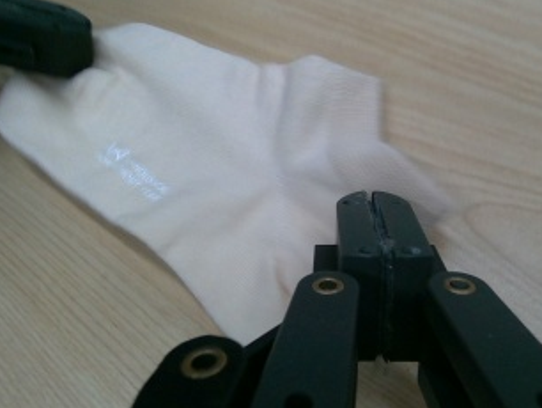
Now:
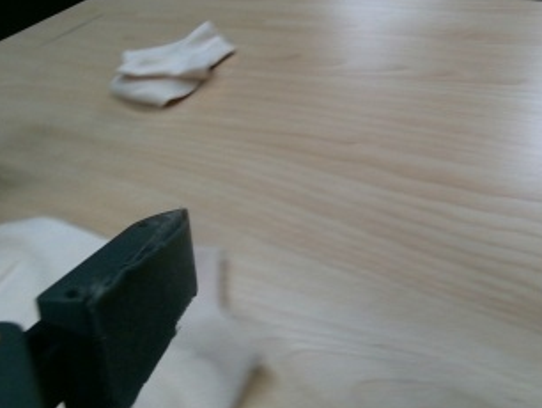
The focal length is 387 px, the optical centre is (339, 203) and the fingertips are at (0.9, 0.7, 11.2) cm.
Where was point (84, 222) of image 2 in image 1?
[184, 29]
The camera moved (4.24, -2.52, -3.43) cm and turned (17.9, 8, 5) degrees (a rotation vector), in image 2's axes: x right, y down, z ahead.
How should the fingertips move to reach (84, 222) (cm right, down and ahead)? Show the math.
Same point in image 1: (184, 29)
Lens distortion: small
With the camera's turn undone = (184, 29) rotated by (-17.9, -8, -5) degrees = (123, 169)
Disparity in y = 169 - 222 = -53 px
Pixels from centre = 169 - 203 = -34 px
Depth = (focal length * move down - pixels from centre * move ahead) / disparity = (387 * (-2.52) - (-34) * (-3.43)) / (-53) = (-975.24 - 116.62) / (-53) = -1091.86 / (-53) = 20.6 cm
Right of the camera = (x - centre x) * depth / focal length = (84 - 339) * 20.6 / 387 = -13.6 cm
Down from the camera = (y - centre y) * depth / focal length = (222 - 203) * 20.6 / 387 = 1.0 cm
From the fingertips = (right, down, depth) - fingertips = (-13.6, 1.0, 20.6) - (0.9, 0.7, 11.2) = (-14.5, 0.3, 9.4) cm
Between the fingers? no
